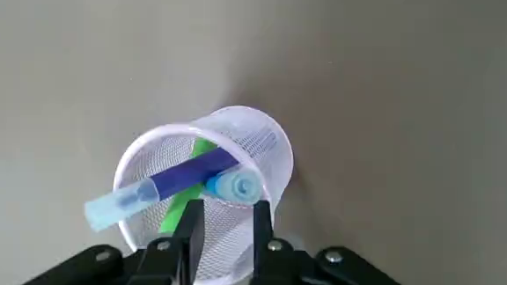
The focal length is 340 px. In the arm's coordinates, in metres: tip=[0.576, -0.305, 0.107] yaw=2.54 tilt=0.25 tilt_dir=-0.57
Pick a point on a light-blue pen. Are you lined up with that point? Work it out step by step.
Light-blue pen: at (238, 186)
Where the gripper would land: (244, 196)
Gap right in the picture ≈ -0.004 m
Gap up in the picture ≈ 0.003 m
Picture right, in the arm's axes = (cos(yaw), sin(yaw)) = (cos(2.54), sin(2.54)) = (-0.824, 0.566)
Picture up, in the arm's axes = (-sin(yaw), cos(yaw)) = (-0.566, -0.824)
Move = gap right × picture right + gap up × picture up = -0.004 × (-0.824, 0.566) + 0.003 × (-0.566, -0.824) = (0.002, -0.005) m
New position = tip + move = (0.576, -0.305) + (0.002, -0.005) = (0.578, -0.310) m
Length of the move = √(0.002² + (-0.005)²) = 0.005 m
Lined up (within 0.02 m)? 0.005 < 0.02, so yes
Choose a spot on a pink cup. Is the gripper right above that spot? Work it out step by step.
Pink cup: at (262, 132)
Where the gripper would land: (244, 196)
Gap right in the picture ≈ 0.000 m
Gap up in the picture ≈ 0.025 m
Picture right, in the arm's axes = (cos(yaw), sin(yaw)) = (cos(2.54), sin(2.54)) = (-0.824, 0.566)
Picture up, in the arm's axes = (-sin(yaw), cos(yaw)) = (-0.566, -0.824)
Move = gap right × picture right + gap up × picture up = 0.000 × (-0.824, 0.566) + 0.025 × (-0.566, -0.824) = (-0.014, -0.021) m
New position = tip + move = (0.576, -0.305) + (-0.014, -0.021) = (0.562, -0.326) m
Length of the move = √((-0.014)² + (-0.021)²) = 0.025 m
Lined up (within 0.02 m)? 0.025 ≥ 0.02, so no
